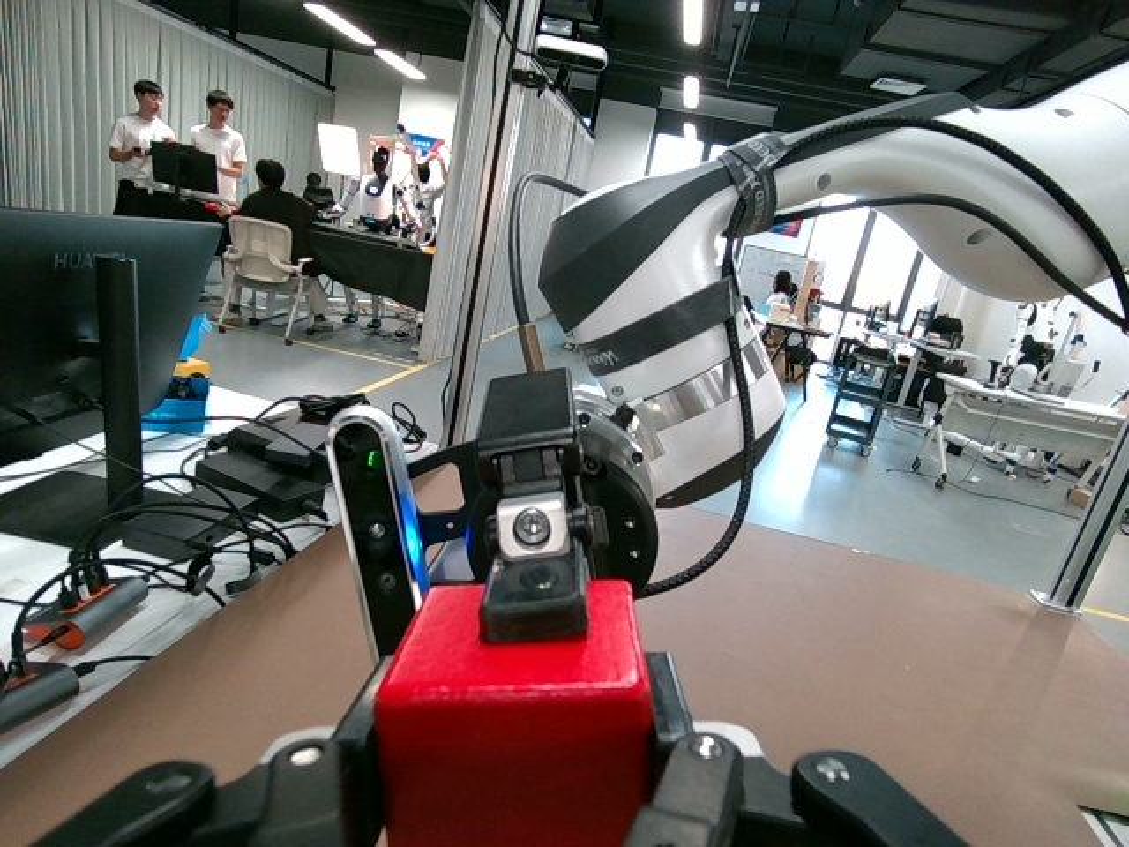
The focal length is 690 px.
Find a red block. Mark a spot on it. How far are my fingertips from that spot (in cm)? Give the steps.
Where the fingertips would meet: at (527, 689), depth ~ 16.4 cm
Red block: at (515, 745), depth ~ 12.1 cm
Ahead = object depth - fingertip depth = 12.1 - 16.4 = -4.3 cm
Right of the fingertips ~ 0.1 cm
Down from the fingertips ~ -0.6 cm
Straight-line distance = sqrt(ahead**2 + right**2 + down**2) = sqrt((-4.3)**2 + 0.1**2 + (-0.6)**2) = 4.3 cm
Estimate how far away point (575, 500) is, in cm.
20.9
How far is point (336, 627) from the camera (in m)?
0.776
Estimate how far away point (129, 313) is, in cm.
84.2
